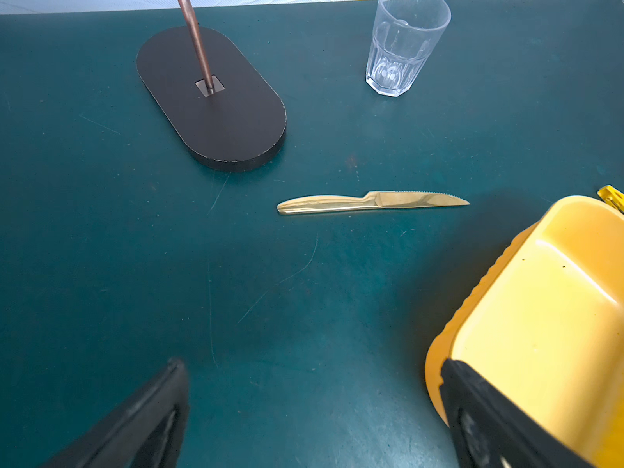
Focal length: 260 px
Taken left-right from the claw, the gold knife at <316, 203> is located 3 mm to the left.
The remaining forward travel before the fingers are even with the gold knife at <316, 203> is 198 mm.
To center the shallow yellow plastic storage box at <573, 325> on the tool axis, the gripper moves 251 mm to the right and 108 mm down.
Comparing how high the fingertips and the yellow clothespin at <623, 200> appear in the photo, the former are lower.
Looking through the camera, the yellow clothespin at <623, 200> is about 313 mm away.
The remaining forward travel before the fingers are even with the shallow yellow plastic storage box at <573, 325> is 127 mm.
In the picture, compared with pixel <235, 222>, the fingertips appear lower.
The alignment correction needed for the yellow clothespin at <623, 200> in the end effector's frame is 364 mm to the right and 25 mm down.
